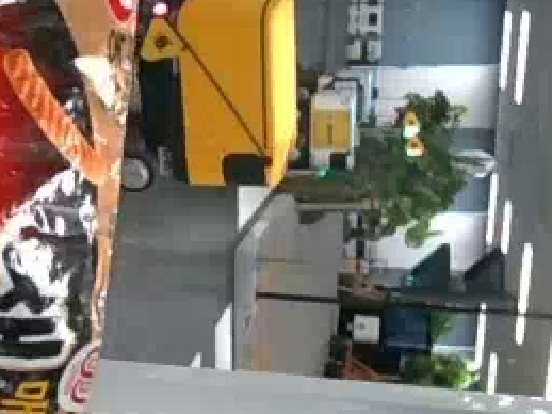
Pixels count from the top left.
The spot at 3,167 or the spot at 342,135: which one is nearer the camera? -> spot at 3,167
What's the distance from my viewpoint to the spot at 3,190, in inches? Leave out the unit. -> 8
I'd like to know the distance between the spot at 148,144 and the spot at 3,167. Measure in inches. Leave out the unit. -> 126
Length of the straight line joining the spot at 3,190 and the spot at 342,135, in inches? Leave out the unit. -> 273
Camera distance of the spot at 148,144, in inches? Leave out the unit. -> 133
